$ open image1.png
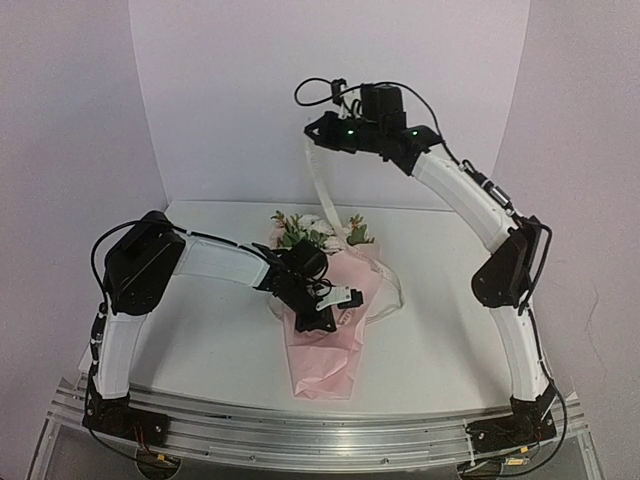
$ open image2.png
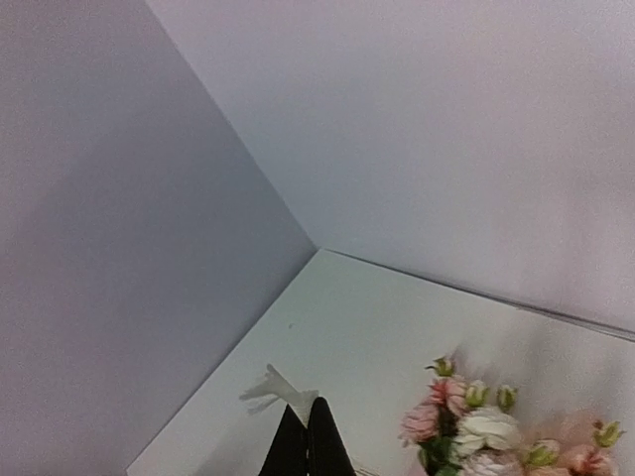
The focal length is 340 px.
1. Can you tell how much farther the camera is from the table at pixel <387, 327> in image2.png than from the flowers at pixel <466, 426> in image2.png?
25cm.
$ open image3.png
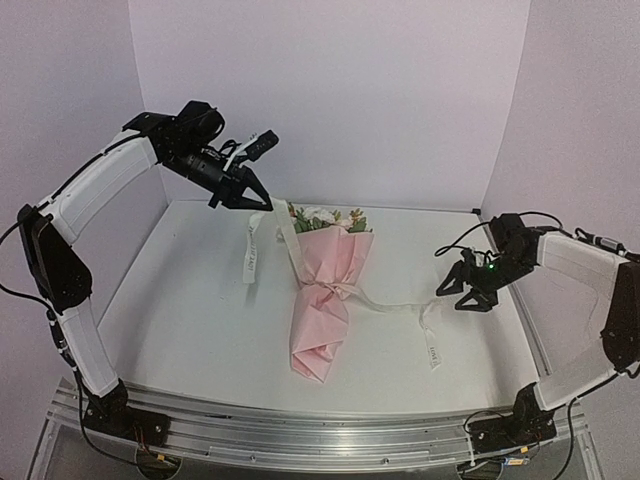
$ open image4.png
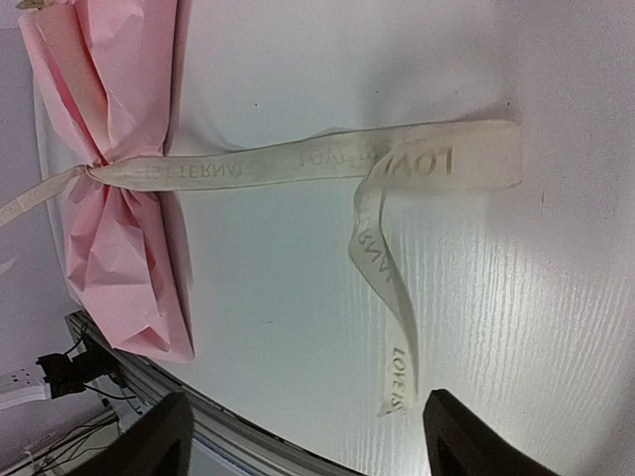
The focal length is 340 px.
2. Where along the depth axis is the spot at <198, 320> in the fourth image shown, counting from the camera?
34cm.
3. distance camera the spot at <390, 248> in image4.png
19cm.
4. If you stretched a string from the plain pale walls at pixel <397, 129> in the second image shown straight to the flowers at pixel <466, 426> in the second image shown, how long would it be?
34cm.
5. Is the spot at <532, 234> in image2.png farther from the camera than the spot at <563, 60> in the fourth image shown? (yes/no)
Yes.
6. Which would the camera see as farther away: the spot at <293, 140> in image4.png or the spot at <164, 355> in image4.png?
The spot at <164, 355> in image4.png.
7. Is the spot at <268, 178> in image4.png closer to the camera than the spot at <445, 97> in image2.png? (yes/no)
Yes.
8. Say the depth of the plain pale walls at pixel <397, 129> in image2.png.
38cm.
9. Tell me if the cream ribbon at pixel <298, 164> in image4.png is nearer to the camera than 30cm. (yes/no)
Yes.
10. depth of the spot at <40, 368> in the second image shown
44cm.
